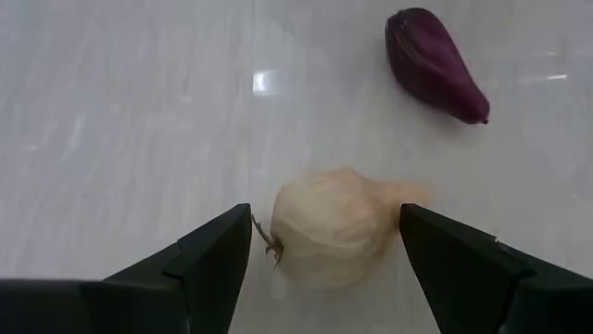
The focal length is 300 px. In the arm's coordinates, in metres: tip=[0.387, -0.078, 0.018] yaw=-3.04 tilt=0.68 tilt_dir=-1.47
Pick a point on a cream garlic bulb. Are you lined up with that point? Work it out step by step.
Cream garlic bulb: at (331, 228)
Where the gripper would land if it went straight down: (326, 222)
Offset right in the image ≈ 0.001 m
Offset up in the image ≈ -0.004 m
Image right, in the arm's axes = (cos(yaw), sin(yaw)) = (cos(-3.04), sin(-3.04)) = (-0.995, -0.101)
Image up, in the arm's axes = (-sin(yaw), cos(yaw)) = (0.101, -0.995)
Move = offset right × image right + offset up × image up = 0.001 × (-0.995, -0.101) + (-0.004) × (0.101, -0.995) = (-0.001, 0.004) m
Goal = tip + move = (0.387, -0.078) + (-0.001, 0.004) = (0.386, -0.074) m
Length of the move = √((-0.001)² + 0.004²) = 0.004 m
Lined up (within 0.02 m)? 0.004 < 0.02, so yes
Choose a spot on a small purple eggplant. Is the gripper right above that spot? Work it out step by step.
Small purple eggplant: at (435, 63)
Where the gripper would land if it went straight down: (326, 222)
Offset right in the image ≈ 0.047 m
Offset up in the image ≈ 0.063 m
Image right, in the arm's axes = (cos(yaw), sin(yaw)) = (cos(-3.04), sin(-3.04)) = (-0.995, -0.101)
Image up, in the arm's axes = (-sin(yaw), cos(yaw)) = (0.101, -0.995)
Move = offset right × image right + offset up × image up = 0.047 × (-0.995, -0.101) + 0.063 × (0.101, -0.995) = (-0.040, -0.067) m
Goal = tip + move = (0.387, -0.078) + (-0.040, -0.067) = (0.347, -0.145) m
Length of the move = √((-0.040)² + (-0.067)²) = 0.078 m
Lined up (within 0.02 m)? 0.078 ≥ 0.02, so no
